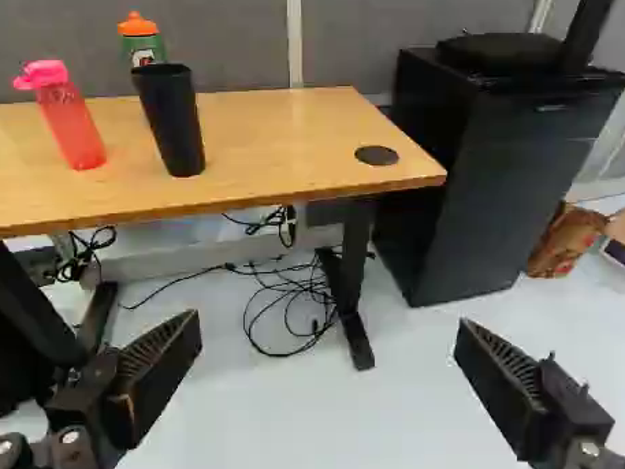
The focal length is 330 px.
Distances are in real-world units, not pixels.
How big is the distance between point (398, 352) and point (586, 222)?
33.16 inches

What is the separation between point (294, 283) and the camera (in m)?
1.319

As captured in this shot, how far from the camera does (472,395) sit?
94.3cm

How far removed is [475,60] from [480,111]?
0.159m

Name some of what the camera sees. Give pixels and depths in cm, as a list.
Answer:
- black cup (171, 126): 54.9 cm
- desk (274, 140): 75.1 cm

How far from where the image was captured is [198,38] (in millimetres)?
952

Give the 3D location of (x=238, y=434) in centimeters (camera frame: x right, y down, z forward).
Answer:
(-20.6, 55.5, 88.2)

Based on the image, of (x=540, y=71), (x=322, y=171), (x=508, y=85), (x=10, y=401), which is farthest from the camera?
(x=10, y=401)

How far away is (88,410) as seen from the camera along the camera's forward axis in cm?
10.6

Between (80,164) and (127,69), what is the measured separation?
18.88 inches

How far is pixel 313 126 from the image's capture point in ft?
2.682

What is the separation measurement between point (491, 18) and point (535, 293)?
3.384 ft

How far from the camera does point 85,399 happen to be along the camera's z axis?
4.47 inches

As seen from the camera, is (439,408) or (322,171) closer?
(322,171)

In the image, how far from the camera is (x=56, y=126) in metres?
0.576

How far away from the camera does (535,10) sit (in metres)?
1.115

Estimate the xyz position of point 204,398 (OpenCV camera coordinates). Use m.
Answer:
(-0.325, 0.493, 0.964)

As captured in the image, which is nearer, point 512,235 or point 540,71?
point 540,71
